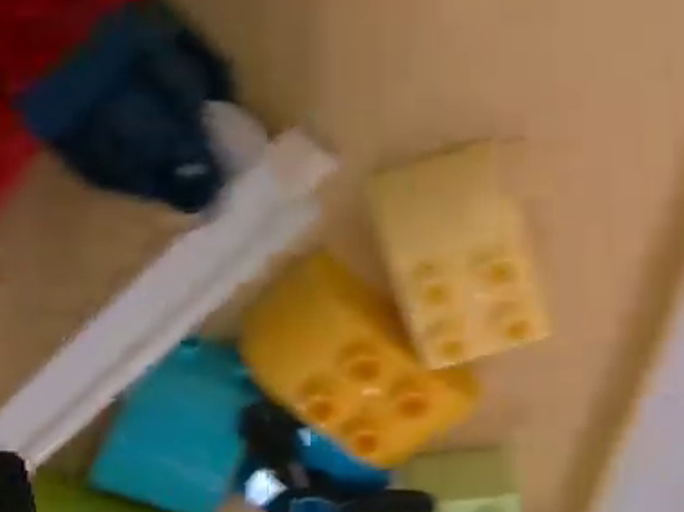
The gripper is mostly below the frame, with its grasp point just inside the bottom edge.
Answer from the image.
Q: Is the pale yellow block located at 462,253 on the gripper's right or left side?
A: Right for the pale yellow block located at 462,253.
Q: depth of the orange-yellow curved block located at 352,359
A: About 17.4 centimetres from the camera.
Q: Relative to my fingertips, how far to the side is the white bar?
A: I'd say 4.5 centimetres left.
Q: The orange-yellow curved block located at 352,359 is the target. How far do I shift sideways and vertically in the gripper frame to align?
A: To center the orange-yellow curved block located at 352,359 on the tool axis, the gripper moves 0.5 centimetres left and 3.2 centimetres down.
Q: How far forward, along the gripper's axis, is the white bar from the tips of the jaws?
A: That'd be 5.4 centimetres.
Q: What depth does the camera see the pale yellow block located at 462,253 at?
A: Roughly 16.5 centimetres from the viewpoint.
